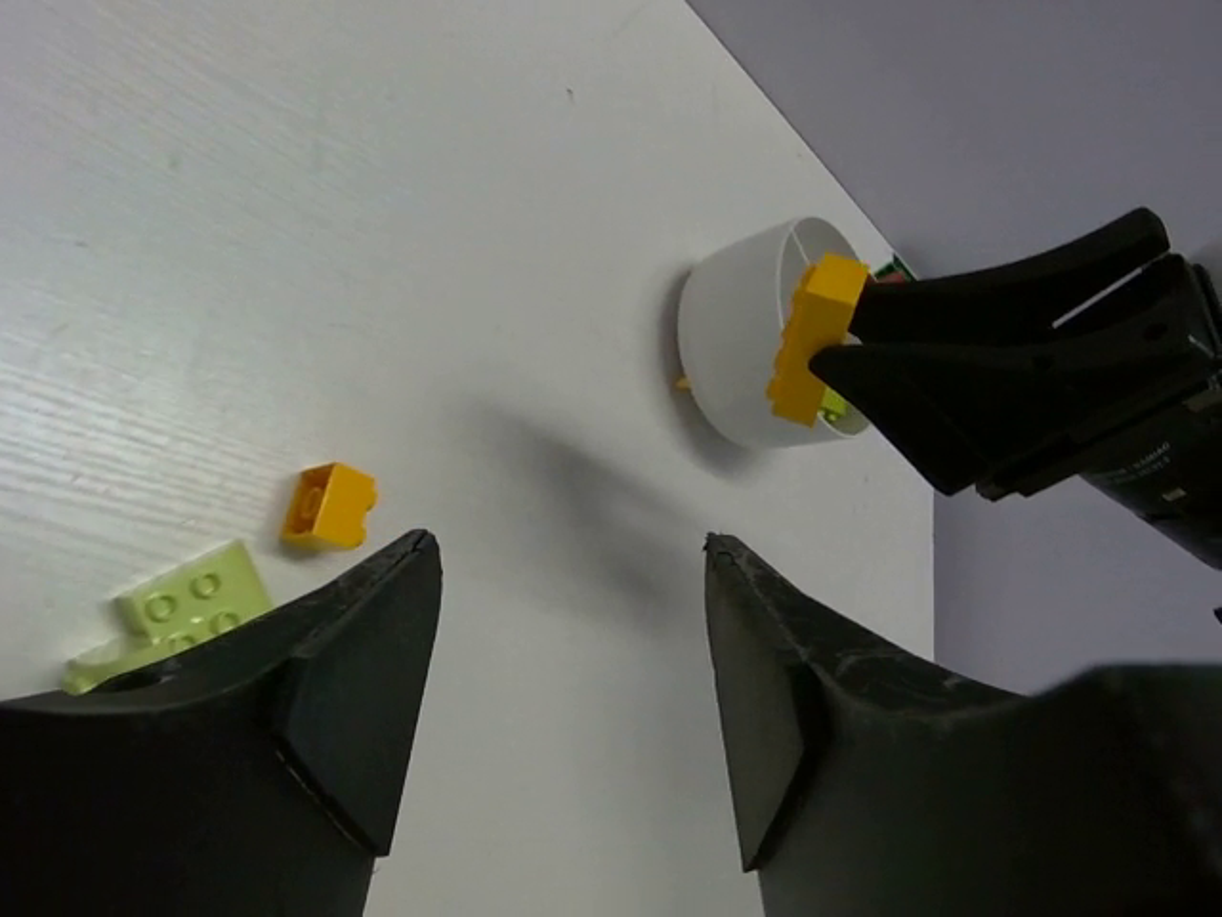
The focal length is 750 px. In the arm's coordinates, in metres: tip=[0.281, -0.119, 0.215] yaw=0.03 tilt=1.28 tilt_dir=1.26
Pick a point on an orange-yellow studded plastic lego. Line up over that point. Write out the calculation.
Orange-yellow studded plastic lego: pixel (829, 291)
Where the gripper would land: (213, 590)
Gap right in the image ≈ 0.144 m
Gap up in the image ≈ 0.112 m
Image right, in the arm's axes = (cos(yaw), sin(yaw)) = (cos(0.03), sin(0.03)) = (1.000, 0.030)
Image up, in the arm's axes = (-sin(yaw), cos(yaw)) = (-0.030, 1.000)
Move = gap right × image right + gap up × image up = 0.144 × (1.000, 0.030) + 0.112 × (-0.030, 1.000) = (0.141, 0.116) m
Goal = tip + move = (0.281, -0.119) + (0.141, 0.116) = (0.422, -0.003) m
Distance to move = √(0.141² + 0.116²) = 0.183 m
Already lined up (within 0.02 m)? 0.183 ≥ 0.02, so no
